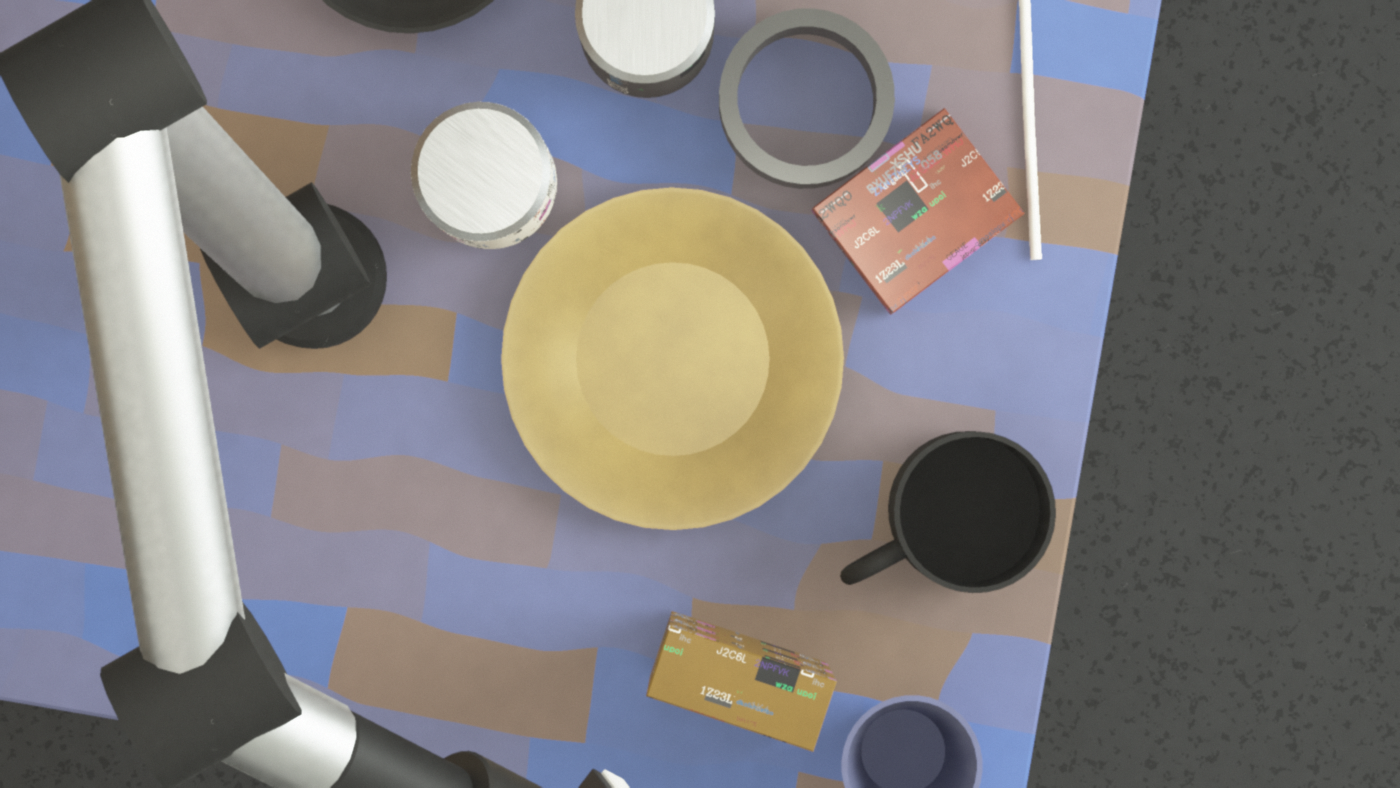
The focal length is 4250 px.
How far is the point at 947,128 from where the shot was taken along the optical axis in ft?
7.64

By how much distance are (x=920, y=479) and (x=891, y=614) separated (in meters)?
0.08

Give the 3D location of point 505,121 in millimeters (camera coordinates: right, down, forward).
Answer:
(-103, -144, 2248)

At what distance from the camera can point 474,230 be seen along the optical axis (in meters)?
2.25

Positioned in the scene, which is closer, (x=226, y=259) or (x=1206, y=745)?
(x=226, y=259)

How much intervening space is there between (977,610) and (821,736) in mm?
111

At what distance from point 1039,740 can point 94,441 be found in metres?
0.90

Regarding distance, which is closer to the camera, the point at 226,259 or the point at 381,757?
the point at 381,757

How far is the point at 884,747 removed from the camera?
2.35 meters

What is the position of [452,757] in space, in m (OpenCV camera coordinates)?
(-0.114, 0.167, 1.954)

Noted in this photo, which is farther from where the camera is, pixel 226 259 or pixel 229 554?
pixel 226 259

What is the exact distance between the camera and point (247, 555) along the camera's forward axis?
235.6 centimetres

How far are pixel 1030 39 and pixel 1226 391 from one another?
0.72 metres

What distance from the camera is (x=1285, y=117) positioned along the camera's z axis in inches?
118.75

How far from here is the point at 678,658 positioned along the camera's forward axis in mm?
2181

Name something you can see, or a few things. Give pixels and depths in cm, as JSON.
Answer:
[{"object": "plate", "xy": [672, 358], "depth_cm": 235.3}]

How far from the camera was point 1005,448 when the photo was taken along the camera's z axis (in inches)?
92.63

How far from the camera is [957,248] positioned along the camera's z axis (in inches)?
91.71
